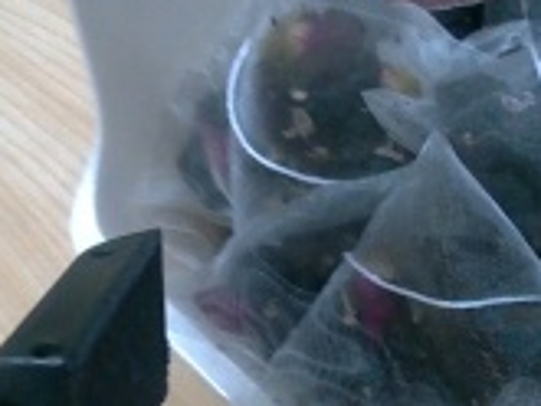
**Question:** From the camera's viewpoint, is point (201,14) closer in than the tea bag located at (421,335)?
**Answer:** no

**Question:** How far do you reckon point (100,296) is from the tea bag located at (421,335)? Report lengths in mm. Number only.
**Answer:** 47

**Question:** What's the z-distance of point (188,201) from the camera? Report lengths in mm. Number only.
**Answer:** 158

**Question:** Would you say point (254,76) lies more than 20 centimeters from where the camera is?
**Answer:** no

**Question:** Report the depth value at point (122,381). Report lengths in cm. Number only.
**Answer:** 8.3

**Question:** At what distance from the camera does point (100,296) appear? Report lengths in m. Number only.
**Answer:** 0.083

